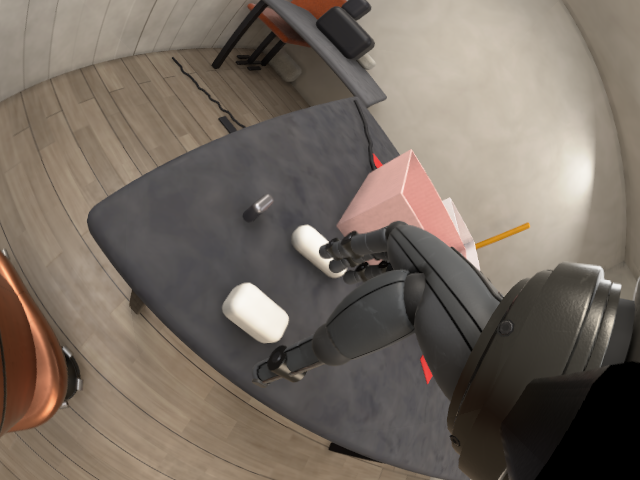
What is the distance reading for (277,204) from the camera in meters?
0.315

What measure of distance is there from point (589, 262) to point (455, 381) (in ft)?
11.215

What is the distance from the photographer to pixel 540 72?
105.4 cm

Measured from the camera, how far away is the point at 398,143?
77.89 inches

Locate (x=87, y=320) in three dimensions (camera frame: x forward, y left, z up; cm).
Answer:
(51.6, 75.6, -26.2)

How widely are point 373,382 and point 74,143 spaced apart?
4.198 ft

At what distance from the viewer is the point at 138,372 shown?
1.910 ft

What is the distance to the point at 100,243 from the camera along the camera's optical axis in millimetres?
156

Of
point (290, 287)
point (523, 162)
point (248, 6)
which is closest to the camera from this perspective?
point (290, 287)

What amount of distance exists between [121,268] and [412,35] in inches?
87.32

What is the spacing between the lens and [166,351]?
68.6cm

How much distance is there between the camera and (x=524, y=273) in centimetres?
208.8

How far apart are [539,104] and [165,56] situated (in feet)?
9.099

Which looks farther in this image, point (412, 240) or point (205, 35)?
point (205, 35)

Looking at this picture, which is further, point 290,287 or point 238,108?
point 238,108

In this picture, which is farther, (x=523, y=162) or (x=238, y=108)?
(x=523, y=162)

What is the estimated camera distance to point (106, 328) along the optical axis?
559mm

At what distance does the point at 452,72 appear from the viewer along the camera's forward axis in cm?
142.9

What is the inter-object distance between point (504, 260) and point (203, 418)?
285.5 centimetres

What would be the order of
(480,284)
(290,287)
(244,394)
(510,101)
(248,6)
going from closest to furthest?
(480,284)
(290,287)
(244,394)
(248,6)
(510,101)

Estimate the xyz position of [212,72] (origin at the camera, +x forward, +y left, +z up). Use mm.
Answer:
(1305, 736, 1147)

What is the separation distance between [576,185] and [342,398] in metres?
2.691

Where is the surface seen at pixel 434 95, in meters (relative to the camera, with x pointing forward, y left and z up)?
(1.606, -0.925, 1.168)
